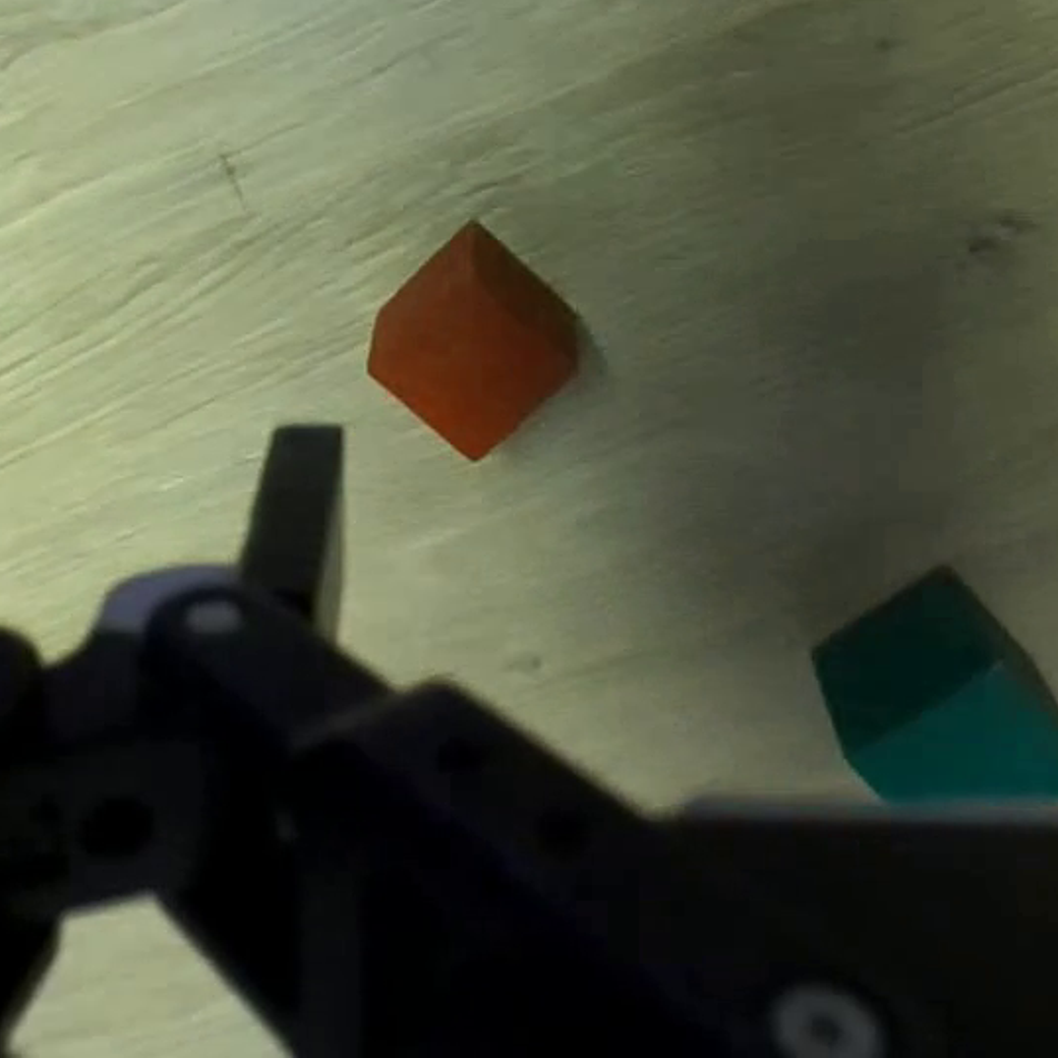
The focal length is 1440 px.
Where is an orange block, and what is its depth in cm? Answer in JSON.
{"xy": [474, 323], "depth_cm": 36.2}
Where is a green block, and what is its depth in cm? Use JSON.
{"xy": [956, 736], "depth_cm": 39.0}
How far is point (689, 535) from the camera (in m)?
0.425
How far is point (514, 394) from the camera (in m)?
0.366
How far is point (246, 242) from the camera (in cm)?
39.3
